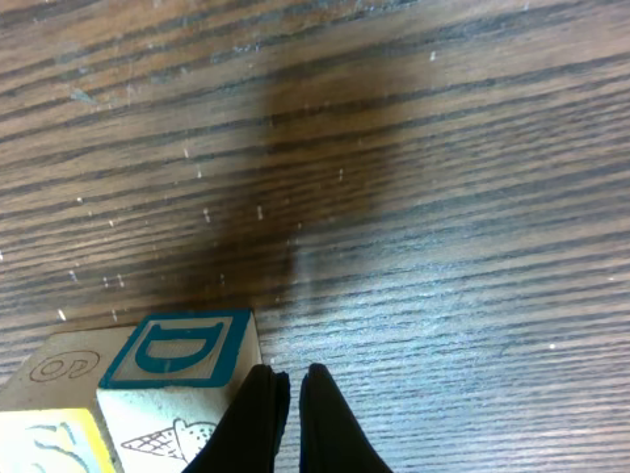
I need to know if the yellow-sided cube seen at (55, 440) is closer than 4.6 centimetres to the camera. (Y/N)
N
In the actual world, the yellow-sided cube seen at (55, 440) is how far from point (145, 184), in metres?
0.061 metres
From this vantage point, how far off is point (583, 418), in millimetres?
121 millimetres
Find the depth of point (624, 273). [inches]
4.1 inches
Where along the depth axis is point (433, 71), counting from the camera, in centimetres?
8.8 centimetres
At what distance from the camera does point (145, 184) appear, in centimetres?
9.8 centimetres
